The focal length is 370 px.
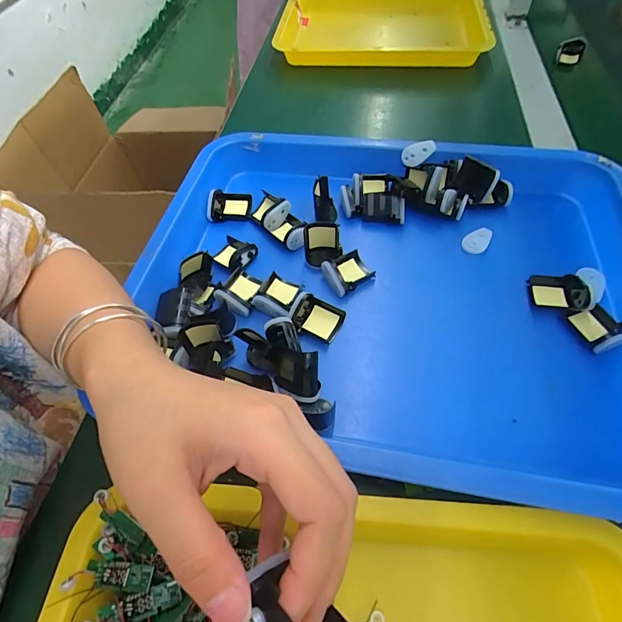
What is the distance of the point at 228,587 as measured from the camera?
0.389 ft

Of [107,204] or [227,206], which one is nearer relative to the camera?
[227,206]

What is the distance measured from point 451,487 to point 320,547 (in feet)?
0.417

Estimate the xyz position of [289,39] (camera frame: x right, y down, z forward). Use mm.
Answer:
(-40, -504, 686)

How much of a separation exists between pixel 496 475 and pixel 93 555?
241mm

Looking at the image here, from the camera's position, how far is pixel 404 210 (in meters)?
0.371

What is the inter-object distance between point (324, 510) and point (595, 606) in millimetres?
195

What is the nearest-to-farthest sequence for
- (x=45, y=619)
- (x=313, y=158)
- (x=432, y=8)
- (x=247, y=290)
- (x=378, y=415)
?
1. (x=45, y=619)
2. (x=378, y=415)
3. (x=247, y=290)
4. (x=313, y=158)
5. (x=432, y=8)

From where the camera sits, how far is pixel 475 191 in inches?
14.74

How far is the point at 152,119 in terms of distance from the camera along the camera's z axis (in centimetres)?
113.5

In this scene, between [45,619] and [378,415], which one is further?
[378,415]

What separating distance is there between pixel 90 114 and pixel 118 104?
4.266ft

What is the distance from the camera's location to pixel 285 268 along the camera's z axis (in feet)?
1.179

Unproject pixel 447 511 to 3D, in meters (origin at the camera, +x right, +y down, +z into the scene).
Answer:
(0.081, 0.118, 0.218)

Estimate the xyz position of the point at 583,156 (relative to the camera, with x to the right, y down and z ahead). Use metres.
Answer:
(0.270, -0.153, 0.367)

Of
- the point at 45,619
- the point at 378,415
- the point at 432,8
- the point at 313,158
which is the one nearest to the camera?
the point at 45,619

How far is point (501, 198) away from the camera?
0.380 meters

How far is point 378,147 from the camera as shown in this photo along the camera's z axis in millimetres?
398

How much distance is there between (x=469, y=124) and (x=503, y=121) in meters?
0.046

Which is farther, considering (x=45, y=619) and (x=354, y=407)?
(x=354, y=407)

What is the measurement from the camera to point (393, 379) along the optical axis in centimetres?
29.1

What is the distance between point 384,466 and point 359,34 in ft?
2.594

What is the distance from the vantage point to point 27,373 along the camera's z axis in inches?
10.02
